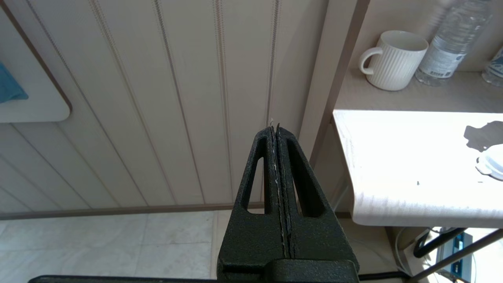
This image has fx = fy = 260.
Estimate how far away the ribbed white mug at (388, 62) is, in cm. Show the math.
Physical size ≈ 13.0 cm
Edges: (375, 86), (406, 31)
Size in pixels = √((406 - 375)² + (86 - 31)²) = 63 px
Distance = focal length × physical size / size in pixels = 260 × 13.0 / 63 = 53.7 cm
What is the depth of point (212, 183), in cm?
105.4
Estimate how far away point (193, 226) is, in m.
1.150
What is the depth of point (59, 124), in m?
0.800
